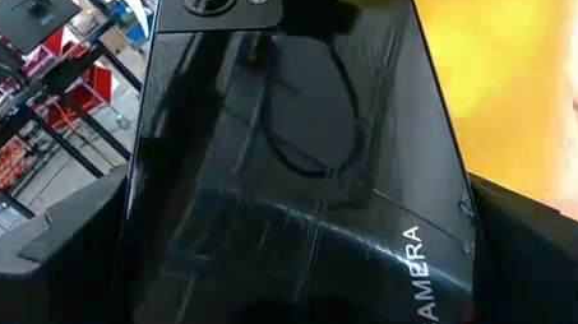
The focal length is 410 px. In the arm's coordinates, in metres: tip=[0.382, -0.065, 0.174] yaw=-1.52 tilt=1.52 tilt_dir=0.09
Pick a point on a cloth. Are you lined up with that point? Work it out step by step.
Cloth: pixel (496, 55)
Where the gripper would land if it went straight down: (288, 178)
Error right in the picture: about 0.077 m
Error up in the picture: about 0.051 m
Picture right, in the arm's axes = (cos(yaw), sin(yaw)) = (cos(-1.52), sin(-1.52)) = (0.051, -0.999)
Picture up, in the arm's axes = (-sin(yaw), cos(yaw)) = (0.999, 0.051)
Move = error right * picture right + error up * picture up = 0.077 * (0.051, -0.999) + 0.051 * (0.999, 0.051) = (0.055, -0.074) m
Target = tip + move = (0.382, -0.065) + (0.055, -0.074) = (0.437, -0.139) m
Length of the move = sqrt(0.055^2 + (-0.074)^2) = 0.092 m
Lined up (within 0.02 m)? 0.092 >= 0.02, so no
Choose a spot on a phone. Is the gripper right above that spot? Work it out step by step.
Phone: pixel (299, 227)
Where the gripper would land if it went straight down: (288, 178)
Error right in the picture: about 0.002 m
Error up in the picture: about -0.024 m
Picture right, in the arm's axes = (cos(yaw), sin(yaw)) = (cos(-1.52), sin(-1.52)) = (0.051, -0.999)
Picture up, in the arm's axes = (-sin(yaw), cos(yaw)) = (0.999, 0.051)
Move = error right * picture right + error up * picture up = 0.002 * (0.051, -0.999) + (-0.024) * (0.999, 0.051) = (-0.024, -0.003) m
Target = tip + move = (0.382, -0.065) + (-0.024, -0.003) = (0.358, -0.068) m
Length of the move = sqrt((-0.024)^2 + (-0.003)^2) = 0.024 m
Lined up (within 0.02 m)? 0.024 >= 0.02, so no
